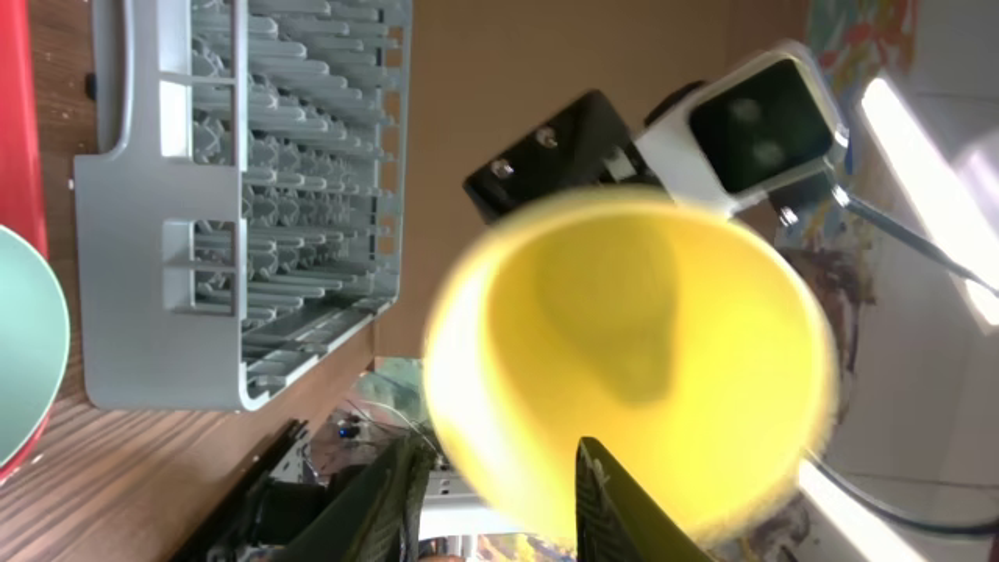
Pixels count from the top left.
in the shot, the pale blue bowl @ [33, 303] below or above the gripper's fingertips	Above.
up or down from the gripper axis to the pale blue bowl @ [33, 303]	Down.
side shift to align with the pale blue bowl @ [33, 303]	22.6 centimeters left.
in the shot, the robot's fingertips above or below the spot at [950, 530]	Above.
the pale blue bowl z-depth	24.3 centimeters.
